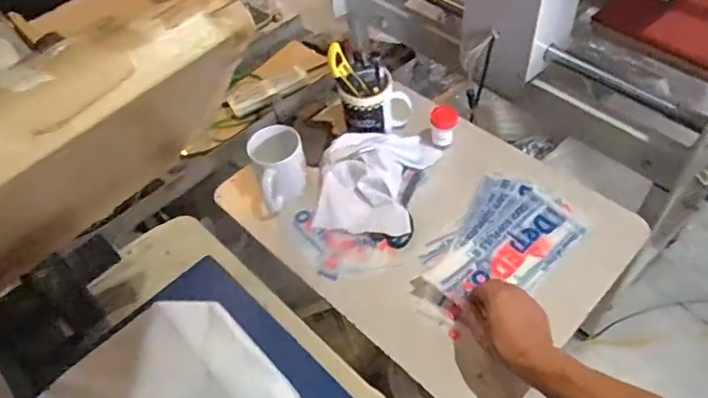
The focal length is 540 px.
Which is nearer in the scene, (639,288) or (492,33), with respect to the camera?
(492,33)

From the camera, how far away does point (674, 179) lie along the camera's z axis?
93.0cm

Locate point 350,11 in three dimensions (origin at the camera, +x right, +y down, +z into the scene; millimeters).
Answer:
(-8, -465, 1343)

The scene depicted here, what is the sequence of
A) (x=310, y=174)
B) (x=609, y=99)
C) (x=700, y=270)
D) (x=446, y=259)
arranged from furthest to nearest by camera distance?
(x=700, y=270)
(x=609, y=99)
(x=310, y=174)
(x=446, y=259)

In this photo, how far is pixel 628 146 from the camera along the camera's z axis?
0.971 m

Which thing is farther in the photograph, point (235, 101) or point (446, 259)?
point (235, 101)

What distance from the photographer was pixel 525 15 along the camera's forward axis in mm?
920

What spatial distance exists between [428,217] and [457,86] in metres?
0.848

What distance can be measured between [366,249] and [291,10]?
1027 mm

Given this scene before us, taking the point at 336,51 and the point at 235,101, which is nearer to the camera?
the point at 336,51

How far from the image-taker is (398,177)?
2.767ft

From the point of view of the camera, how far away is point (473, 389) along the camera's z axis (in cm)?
64.6

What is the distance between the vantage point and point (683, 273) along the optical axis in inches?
56.76

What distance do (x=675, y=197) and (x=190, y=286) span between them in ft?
2.688

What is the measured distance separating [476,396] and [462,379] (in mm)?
26

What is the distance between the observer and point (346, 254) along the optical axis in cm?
77.3

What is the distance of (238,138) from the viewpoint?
942 mm

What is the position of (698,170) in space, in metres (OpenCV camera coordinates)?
(0.561, -0.046, 0.882)

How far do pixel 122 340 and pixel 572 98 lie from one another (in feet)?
2.749

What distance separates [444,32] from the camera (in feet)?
3.920

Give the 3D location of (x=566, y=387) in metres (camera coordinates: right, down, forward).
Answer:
(0.200, 0.177, 0.511)

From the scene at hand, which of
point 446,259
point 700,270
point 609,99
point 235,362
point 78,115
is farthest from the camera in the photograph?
point 700,270

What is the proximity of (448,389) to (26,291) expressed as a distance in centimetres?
52.2
